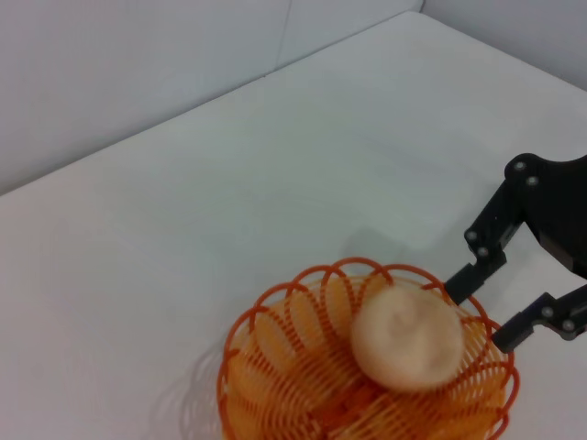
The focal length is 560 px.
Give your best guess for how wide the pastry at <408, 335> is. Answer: Around 6.2 cm, I'd say.
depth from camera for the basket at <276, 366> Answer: Looks like 32.3 cm.
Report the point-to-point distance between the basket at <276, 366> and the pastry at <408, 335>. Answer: Best guess: 7.7 cm.
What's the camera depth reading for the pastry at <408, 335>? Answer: Close to 30.7 cm.
